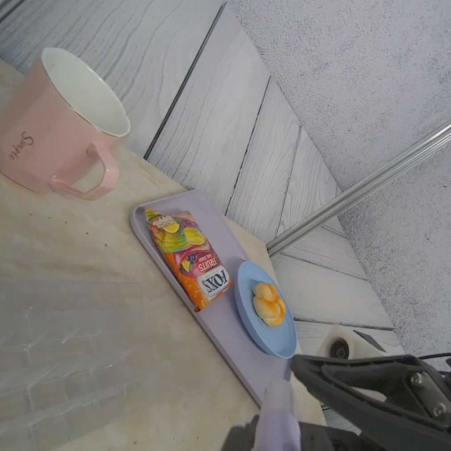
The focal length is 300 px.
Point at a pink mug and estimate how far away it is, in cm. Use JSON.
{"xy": [61, 126], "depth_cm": 24.9}
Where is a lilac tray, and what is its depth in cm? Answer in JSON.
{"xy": [258, 368], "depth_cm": 50.3}
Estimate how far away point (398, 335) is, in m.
0.730
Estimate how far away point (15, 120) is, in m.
0.250
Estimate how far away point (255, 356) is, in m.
0.512
